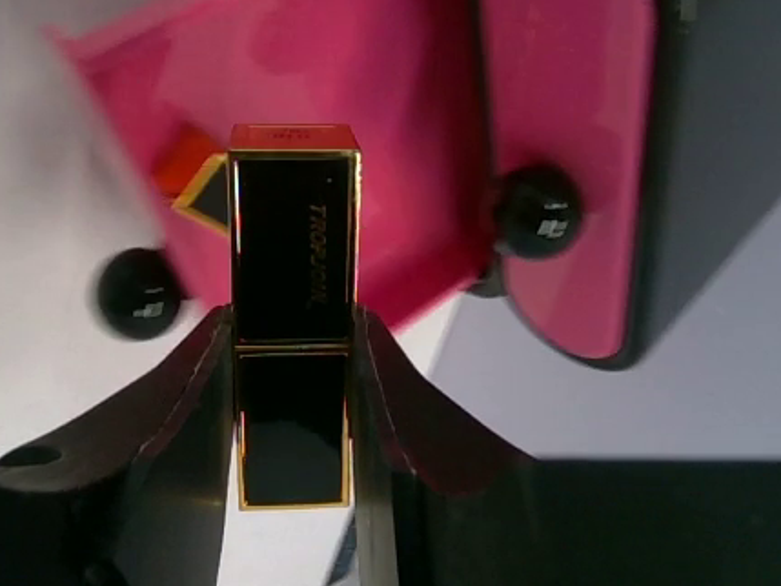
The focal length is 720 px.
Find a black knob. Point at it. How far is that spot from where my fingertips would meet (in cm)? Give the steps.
Where the fingertips would meet: at (296, 319), depth ≈ 14.9 cm
Black knob: at (539, 208), depth ≈ 21.3 cm
Forward = object depth − fingertip depth = 21.3 − 14.9 = 6.4 cm
Right of the fingertips ≈ 7.0 cm
Down from the fingertips ≈ -2.6 cm
Straight-line distance = √(forward² + right² + down²) = √(6.4² + 7.0² + (-2.6)²) = 9.8 cm
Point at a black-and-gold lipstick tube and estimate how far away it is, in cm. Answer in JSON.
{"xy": [294, 239], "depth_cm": 12.8}
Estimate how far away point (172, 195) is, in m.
0.214
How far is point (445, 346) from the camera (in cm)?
55.0
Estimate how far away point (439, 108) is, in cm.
27.4
